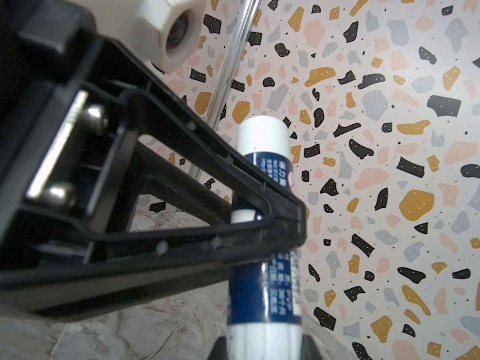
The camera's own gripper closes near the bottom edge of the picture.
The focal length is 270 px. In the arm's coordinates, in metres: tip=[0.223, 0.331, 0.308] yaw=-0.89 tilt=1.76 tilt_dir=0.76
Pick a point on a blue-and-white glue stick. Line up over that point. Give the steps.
Blue-and-white glue stick: pixel (263, 330)
Spot straight below the gripper: (260, 349)
Error right in the image ≈ -0.005 m
Error up in the image ≈ -0.010 m (as if seen from straight overhead; perspective puts the point's pixel above the landing spot)
Image right, in the arm's axes = (cos(yaw), sin(yaw)) = (cos(-0.89), sin(-0.89)) = (0.629, -0.777)
Image up, in the arm's axes = (-sin(yaw), cos(yaw)) = (0.777, 0.629)
Move = error right × image right + error up × image up = -0.005 × (0.629, -0.777) + (-0.010) × (0.777, 0.629) = (-0.011, -0.002) m
Target = tip + move = (0.223, 0.331) + (-0.011, -0.002) = (0.212, 0.329) m
Distance to move = √((-0.011)² + (-0.002)²) = 0.011 m
Lined up to begin with (within 0.02 m)? 0.011 < 0.02, so yes
